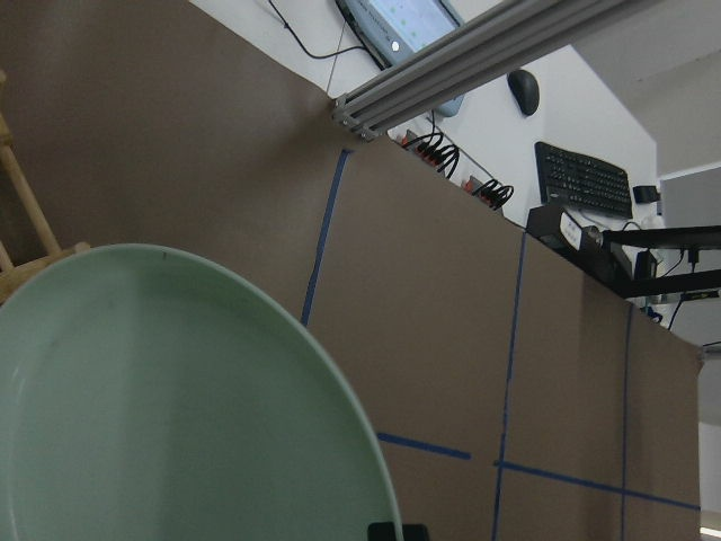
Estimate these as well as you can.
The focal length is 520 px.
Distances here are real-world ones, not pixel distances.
Can you estimate how far the point at (12, 402) is from the point at (524, 183)? Use a full sentence.
Measured in 3D, the distance from the point at (524, 183) to the point at (12, 402) is 42.1 in.

Let me know the depth of the point at (626, 135). Tell me briefly.
The depth of the point at (626, 135) is 59.6 in.

Depth check: which is nearer the camera, the point at (544, 17) or the point at (368, 157)? Use a full sentence.
Out of the point at (544, 17) and the point at (368, 157), closest to the camera is the point at (544, 17).

For this image, determine the depth of the point at (20, 343). Use a full sentence.
From where the picture was taken, the point at (20, 343) is about 8.0 in away.

